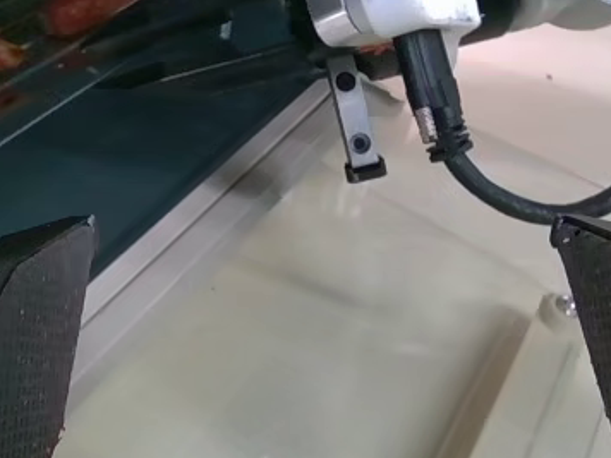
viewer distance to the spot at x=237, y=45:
0.24 m
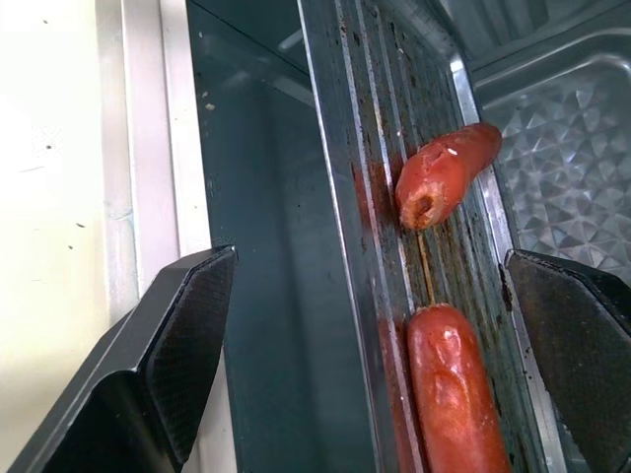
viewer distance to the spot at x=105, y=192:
0.10 m
